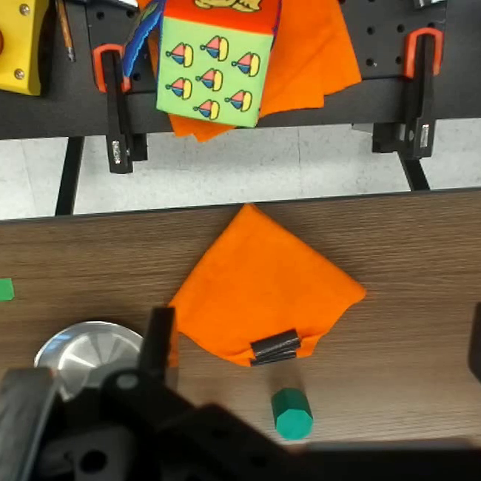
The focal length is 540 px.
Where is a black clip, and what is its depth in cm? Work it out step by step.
Location: (277, 346)
Opposite edges: (255, 356), (300, 341)
Size in pixels = √((300 − 255)² + (356 − 341)²) = 47 px
Real size ≈ 4.9 cm
Depth = focal length × real size / size in pixels = 540 × 4.9 / 47 = 56.3 cm
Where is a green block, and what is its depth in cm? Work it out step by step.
Location: (214, 58)
Opposite edges: (158, 63), (264, 82)
Size in pixels = √((264 − 158)² + (82 − 63)²) = 108 px
Real size ≈ 7.8 cm
Depth = focal length × real size / size in pixels = 540 × 7.8 / 108 = 39.0 cm
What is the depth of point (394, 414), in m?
0.618
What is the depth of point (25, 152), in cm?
118.3
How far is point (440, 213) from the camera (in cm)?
53.9
